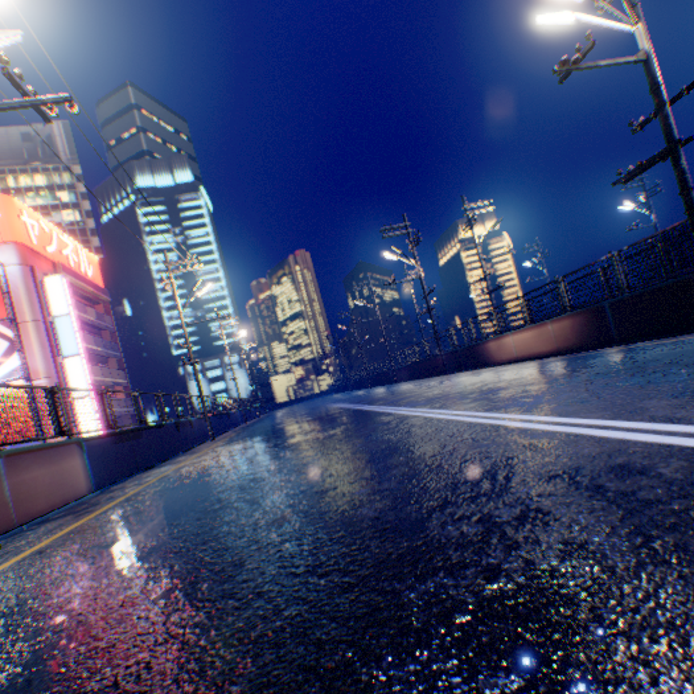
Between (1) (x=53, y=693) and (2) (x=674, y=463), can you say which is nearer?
(1) (x=53, y=693)

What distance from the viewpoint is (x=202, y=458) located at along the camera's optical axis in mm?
11944

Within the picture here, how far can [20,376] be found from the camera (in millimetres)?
32482

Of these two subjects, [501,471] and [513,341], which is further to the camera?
[513,341]

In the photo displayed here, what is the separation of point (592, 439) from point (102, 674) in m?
3.34

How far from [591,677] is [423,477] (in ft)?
7.92

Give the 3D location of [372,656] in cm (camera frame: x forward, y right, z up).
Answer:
(137, 9, -104)

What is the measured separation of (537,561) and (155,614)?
1950 mm

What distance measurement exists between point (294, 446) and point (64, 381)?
33534 millimetres

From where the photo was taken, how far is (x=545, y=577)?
1535mm

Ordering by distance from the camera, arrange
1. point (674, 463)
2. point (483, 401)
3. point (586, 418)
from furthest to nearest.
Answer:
point (483, 401) → point (586, 418) → point (674, 463)

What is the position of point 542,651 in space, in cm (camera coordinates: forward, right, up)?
(117, 58, -90)

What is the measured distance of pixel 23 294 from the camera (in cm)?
3415

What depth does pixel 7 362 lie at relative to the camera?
107 ft

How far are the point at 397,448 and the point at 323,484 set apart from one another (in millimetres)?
1227

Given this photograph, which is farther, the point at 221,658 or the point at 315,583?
the point at 315,583

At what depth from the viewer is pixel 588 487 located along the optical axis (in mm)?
2274

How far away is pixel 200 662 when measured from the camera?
1627 mm

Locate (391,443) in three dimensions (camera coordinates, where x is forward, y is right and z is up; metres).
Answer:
(5.60, 0.62, -1.32)

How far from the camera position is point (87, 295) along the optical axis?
4458cm

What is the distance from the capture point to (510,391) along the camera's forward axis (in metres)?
7.77

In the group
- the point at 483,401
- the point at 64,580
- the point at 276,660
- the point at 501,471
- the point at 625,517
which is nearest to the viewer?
the point at 276,660

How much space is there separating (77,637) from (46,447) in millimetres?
7783
